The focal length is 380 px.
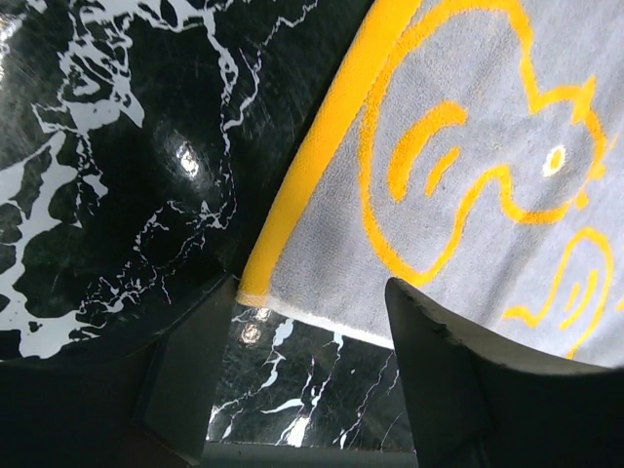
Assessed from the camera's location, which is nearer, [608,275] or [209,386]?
[209,386]

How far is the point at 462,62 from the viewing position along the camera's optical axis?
6.58 inches

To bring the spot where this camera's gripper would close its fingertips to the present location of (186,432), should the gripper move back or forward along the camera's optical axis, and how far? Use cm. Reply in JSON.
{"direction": "back", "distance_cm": 5.2}

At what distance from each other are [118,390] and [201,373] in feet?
0.160

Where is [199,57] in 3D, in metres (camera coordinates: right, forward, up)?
(-0.036, 0.119, 0.057)

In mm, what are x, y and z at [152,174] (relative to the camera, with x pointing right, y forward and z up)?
(-53, 125, 21)

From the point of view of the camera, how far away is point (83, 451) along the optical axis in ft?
0.193

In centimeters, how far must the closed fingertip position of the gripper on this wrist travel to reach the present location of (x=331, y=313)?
4.1

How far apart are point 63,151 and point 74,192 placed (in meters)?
0.013

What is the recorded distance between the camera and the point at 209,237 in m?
0.142

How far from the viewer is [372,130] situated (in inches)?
6.20

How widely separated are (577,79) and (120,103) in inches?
8.96

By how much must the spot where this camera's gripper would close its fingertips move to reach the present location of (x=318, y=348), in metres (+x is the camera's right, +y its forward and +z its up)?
(0.004, 0.040, -0.036)

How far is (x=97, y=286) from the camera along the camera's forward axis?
5.11 inches

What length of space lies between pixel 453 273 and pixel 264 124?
0.458ft

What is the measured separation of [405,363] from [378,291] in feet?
0.244

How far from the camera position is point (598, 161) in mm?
242

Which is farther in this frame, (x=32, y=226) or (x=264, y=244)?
(x=264, y=244)

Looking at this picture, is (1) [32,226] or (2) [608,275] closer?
(1) [32,226]

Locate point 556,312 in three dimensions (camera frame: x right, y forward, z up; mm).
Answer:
(187, 290, -58)

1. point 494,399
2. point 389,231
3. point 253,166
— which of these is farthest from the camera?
point 389,231

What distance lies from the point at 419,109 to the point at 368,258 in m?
0.071

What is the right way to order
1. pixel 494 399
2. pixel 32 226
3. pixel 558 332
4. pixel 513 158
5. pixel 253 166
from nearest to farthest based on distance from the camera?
1. pixel 494 399
2. pixel 32 226
3. pixel 253 166
4. pixel 513 158
5. pixel 558 332

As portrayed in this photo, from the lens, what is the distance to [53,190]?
0.373 feet

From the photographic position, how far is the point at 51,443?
2.04 inches

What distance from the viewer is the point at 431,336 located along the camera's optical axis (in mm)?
96

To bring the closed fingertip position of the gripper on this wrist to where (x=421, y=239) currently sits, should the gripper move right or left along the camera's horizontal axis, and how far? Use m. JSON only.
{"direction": "right", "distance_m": 0.057}
